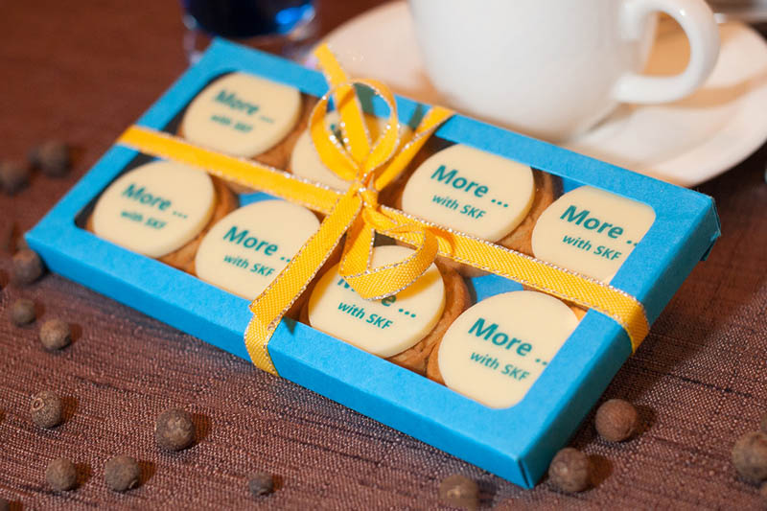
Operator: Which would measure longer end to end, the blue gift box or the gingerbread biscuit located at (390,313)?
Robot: blue gift box
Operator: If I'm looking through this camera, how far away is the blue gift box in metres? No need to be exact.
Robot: 0.31
